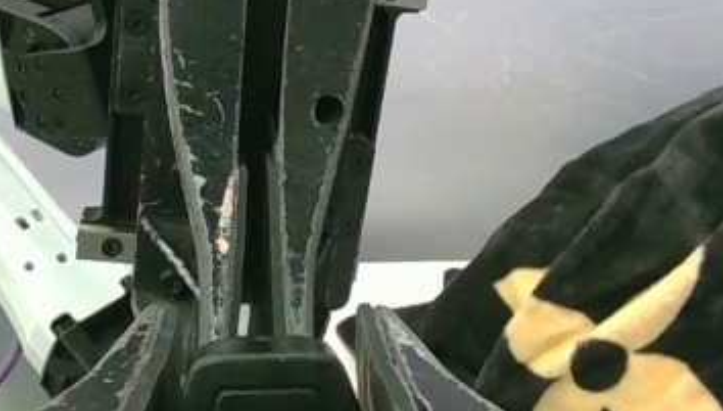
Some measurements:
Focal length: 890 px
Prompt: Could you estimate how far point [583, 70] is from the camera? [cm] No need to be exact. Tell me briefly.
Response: Maybe 73 cm.

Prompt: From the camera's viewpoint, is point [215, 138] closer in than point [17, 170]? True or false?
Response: True.

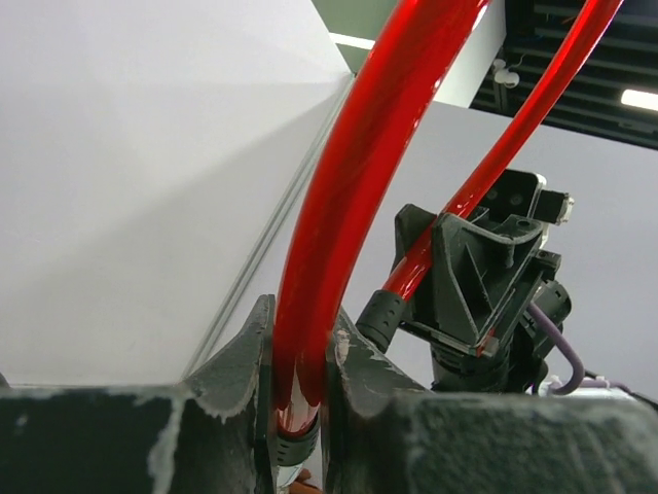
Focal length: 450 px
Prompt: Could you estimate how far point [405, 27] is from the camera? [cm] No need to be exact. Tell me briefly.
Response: Maybe 8 cm.

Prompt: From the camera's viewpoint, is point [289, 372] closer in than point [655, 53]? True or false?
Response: True.

